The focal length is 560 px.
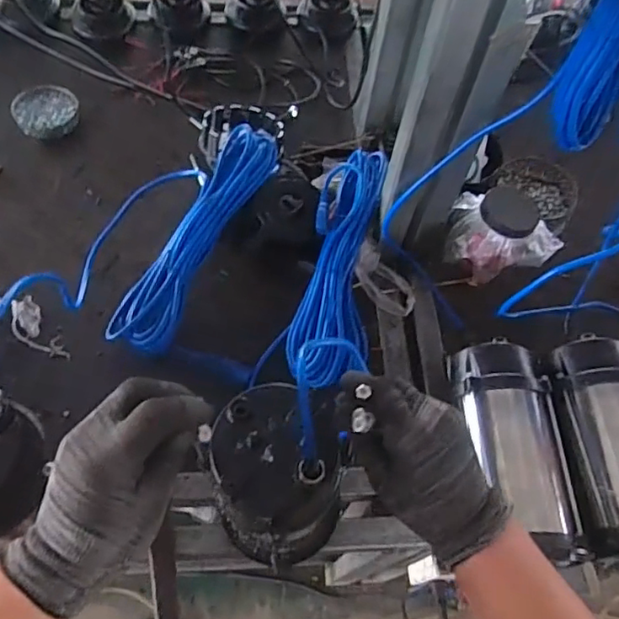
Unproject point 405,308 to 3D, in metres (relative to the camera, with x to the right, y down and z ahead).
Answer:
(0.146, -0.001, 0.845)

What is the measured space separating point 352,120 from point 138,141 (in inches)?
15.48

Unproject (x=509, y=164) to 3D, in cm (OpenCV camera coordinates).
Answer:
(34.4, -25.0, 95.8)

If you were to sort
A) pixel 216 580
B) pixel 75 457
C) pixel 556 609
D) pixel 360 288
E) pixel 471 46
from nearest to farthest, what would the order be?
pixel 75 457 < pixel 556 609 < pixel 471 46 < pixel 360 288 < pixel 216 580

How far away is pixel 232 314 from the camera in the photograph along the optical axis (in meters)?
0.824

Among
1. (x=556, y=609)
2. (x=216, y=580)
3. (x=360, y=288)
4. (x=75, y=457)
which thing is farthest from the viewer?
(x=216, y=580)

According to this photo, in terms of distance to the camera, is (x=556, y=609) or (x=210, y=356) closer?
(x=556, y=609)

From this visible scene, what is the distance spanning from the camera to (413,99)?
0.629 meters

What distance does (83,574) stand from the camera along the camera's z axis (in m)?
0.344

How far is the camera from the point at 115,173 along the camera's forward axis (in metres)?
0.939

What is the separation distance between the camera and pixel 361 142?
97.2 centimetres

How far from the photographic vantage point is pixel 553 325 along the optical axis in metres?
0.818

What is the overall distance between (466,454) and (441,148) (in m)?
0.398

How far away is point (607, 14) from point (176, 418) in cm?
49.1

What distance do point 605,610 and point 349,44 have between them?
1.385 m

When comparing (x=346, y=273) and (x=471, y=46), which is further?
(x=346, y=273)

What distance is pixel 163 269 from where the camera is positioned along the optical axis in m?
0.788

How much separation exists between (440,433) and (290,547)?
0.329 metres

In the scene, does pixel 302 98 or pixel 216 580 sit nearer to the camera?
pixel 302 98

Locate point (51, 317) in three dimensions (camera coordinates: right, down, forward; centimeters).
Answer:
(-37.0, 1.1, 80.0)

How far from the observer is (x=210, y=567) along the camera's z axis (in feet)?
3.966

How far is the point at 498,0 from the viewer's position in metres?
0.511

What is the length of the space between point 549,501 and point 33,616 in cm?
51.6
